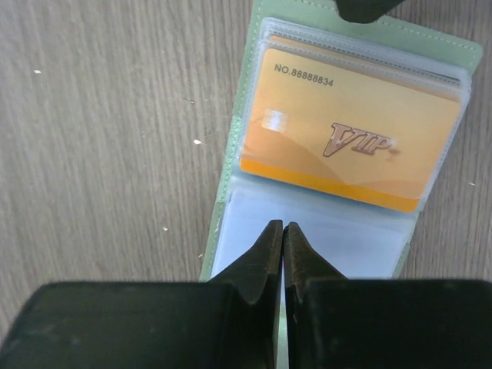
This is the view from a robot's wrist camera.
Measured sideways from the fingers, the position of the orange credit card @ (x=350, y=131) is 1.2 in to the right.
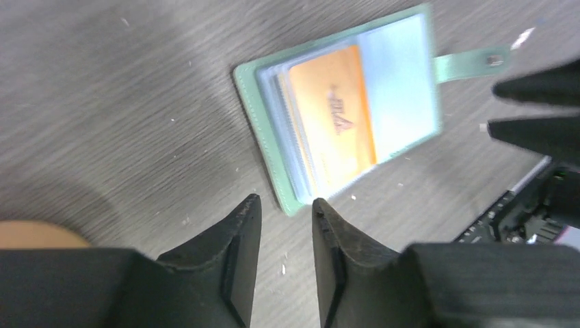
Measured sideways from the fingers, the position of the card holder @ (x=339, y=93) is 1.3 in to the right.
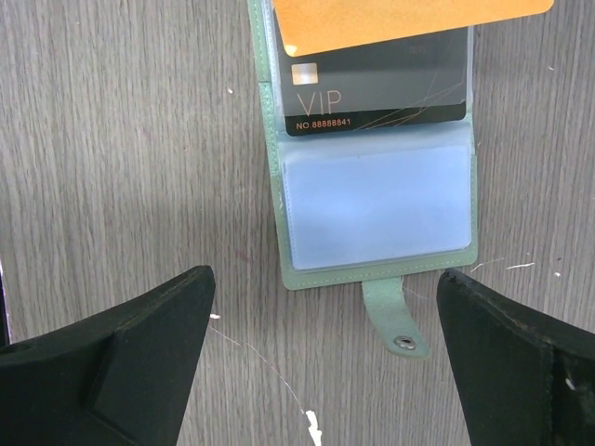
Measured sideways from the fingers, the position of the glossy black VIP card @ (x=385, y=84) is 1.1 in to the right.
